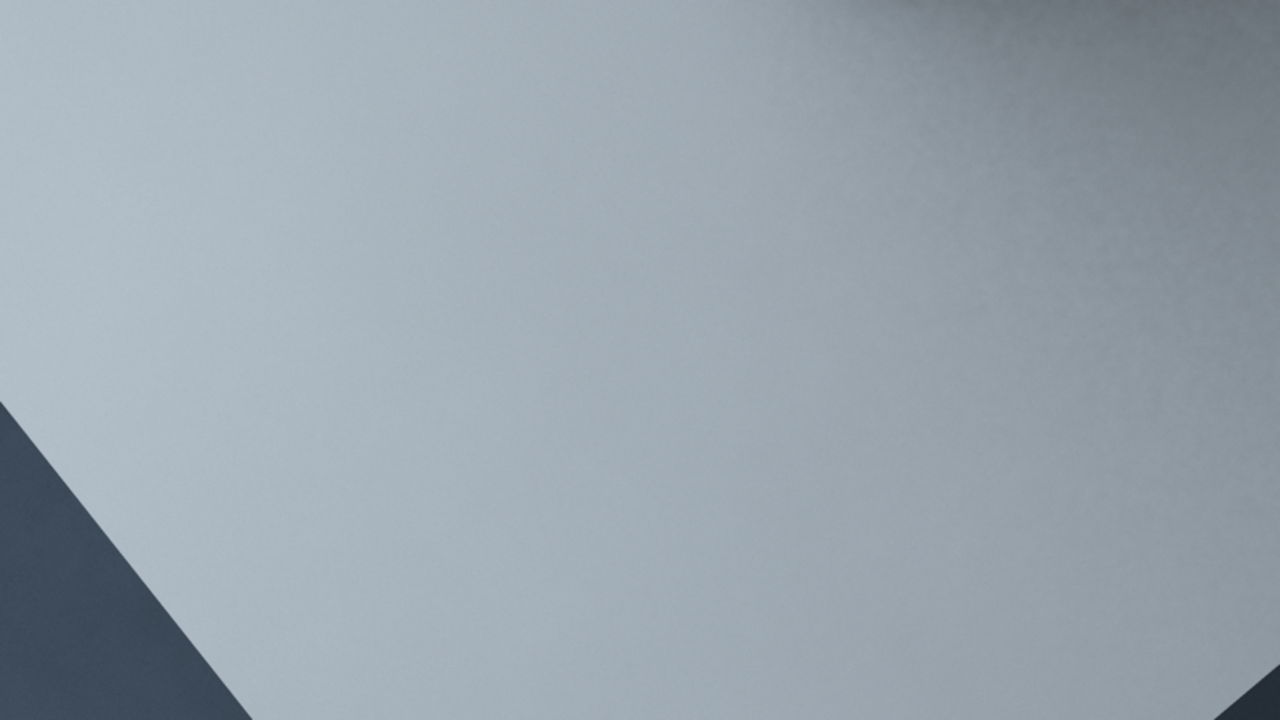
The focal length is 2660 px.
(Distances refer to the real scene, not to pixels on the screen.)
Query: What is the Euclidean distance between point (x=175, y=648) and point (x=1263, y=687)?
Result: 278 mm
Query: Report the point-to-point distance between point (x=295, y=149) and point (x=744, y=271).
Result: 72 mm
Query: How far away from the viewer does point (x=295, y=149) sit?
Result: 412 mm
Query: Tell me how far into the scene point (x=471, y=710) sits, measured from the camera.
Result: 401 mm
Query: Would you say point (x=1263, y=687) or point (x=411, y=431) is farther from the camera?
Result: point (x=1263, y=687)
